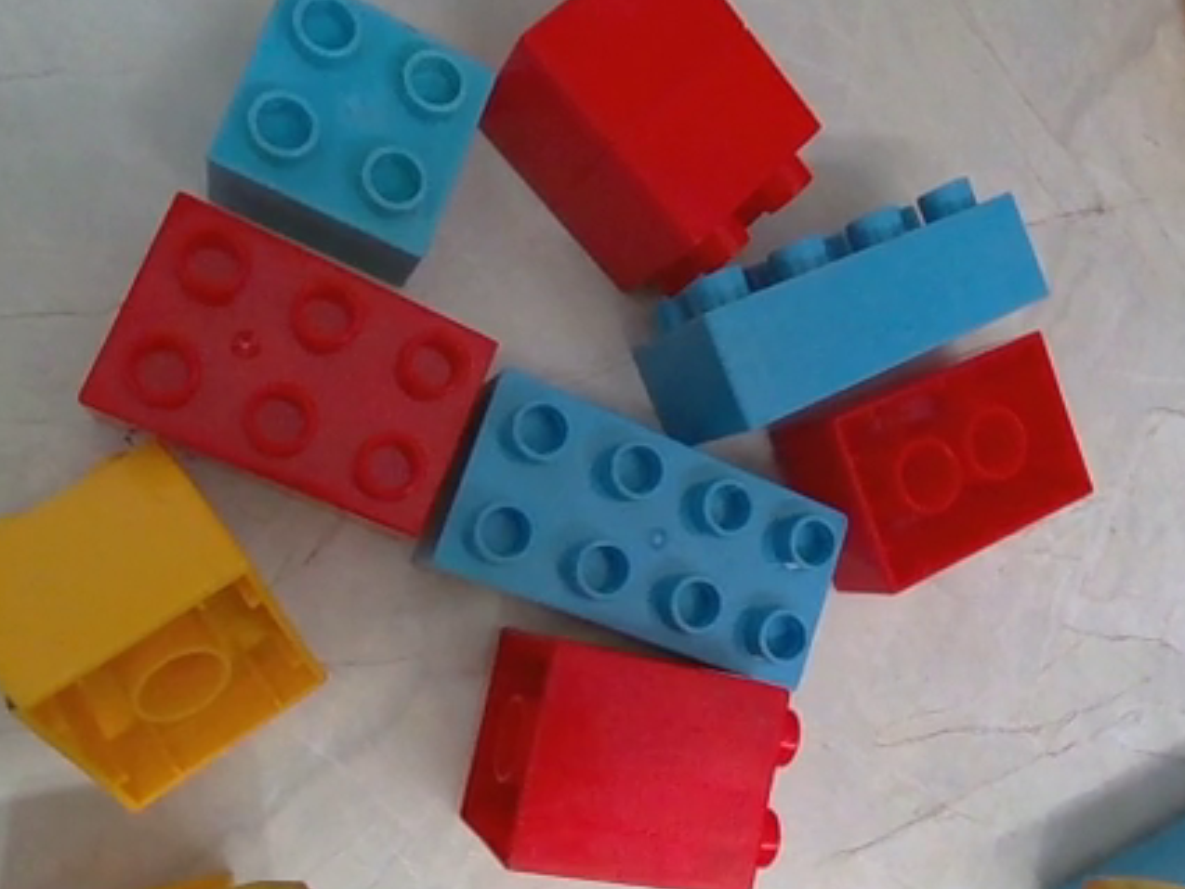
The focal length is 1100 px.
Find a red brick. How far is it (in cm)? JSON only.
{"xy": [634, 759], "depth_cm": 15.6}
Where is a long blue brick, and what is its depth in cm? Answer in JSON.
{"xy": [639, 528], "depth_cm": 17.0}
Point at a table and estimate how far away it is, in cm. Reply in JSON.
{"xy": [1150, 555], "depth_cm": 23.7}
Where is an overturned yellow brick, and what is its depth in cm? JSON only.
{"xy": [132, 622], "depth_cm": 13.2}
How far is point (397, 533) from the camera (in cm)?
15.9
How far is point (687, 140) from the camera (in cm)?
16.2
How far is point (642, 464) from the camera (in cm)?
17.0
